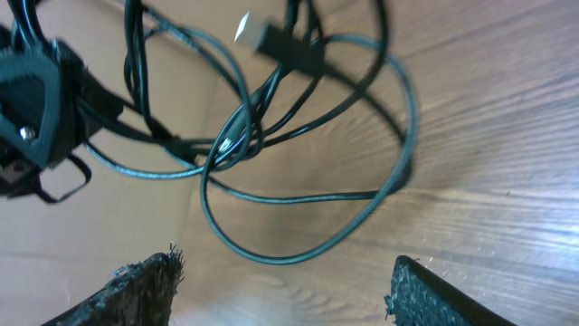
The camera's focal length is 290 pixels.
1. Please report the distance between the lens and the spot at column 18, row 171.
~19.5 centimetres.
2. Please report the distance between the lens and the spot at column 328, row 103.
~54.5 centimetres.
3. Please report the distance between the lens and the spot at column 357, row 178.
~45.2 centimetres.
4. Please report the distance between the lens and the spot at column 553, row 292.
~26.3 centimetres.
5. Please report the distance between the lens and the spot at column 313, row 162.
~53.2 centimetres.
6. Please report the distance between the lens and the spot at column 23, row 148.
~18.0 centimetres.
